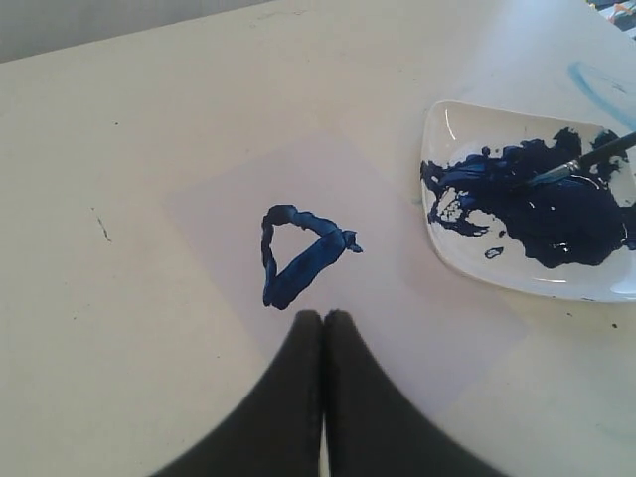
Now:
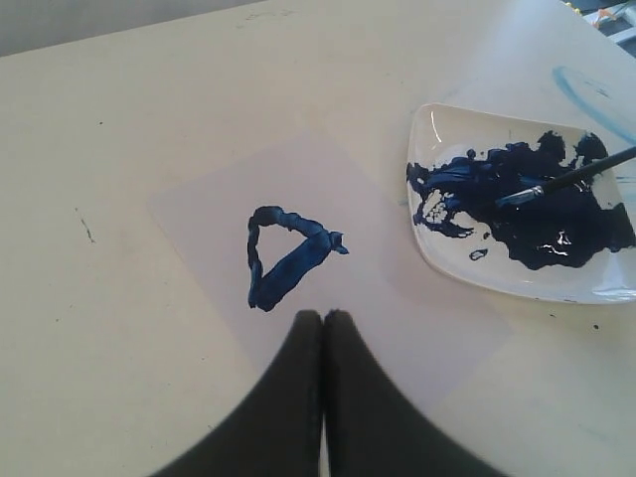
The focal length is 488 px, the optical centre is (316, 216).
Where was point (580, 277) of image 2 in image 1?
[598, 276]
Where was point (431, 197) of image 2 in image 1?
[446, 195]
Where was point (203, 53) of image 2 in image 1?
[216, 53]
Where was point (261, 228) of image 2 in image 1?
[275, 226]
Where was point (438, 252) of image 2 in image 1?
[453, 251]
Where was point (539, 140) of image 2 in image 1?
[554, 137]
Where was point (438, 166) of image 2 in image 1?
[452, 164]
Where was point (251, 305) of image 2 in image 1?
[266, 304]
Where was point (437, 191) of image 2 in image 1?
[452, 189]
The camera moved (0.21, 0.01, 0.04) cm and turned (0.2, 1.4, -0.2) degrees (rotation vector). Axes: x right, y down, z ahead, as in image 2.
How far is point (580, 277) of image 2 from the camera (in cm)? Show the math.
Match in image 1: (598, 276)
Lens distortion: small
Without the rotation = (598, 276) rotated by (-0.2, -1.4, 0.2) degrees = (582, 278)
Shift in x = 582 − 580 = 2 px, too small to triangulate
Estimated depth ≈ 48.1 cm
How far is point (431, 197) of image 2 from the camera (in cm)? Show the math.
Match in image 1: (446, 195)
Lens distortion: small
Without the rotation = (446, 195) rotated by (-0.2, -1.4, 0.2) degrees = (433, 197)
Shift in x = 433 − 431 = 2 px, too small to triangulate
Estimated depth ≈ 51.2 cm
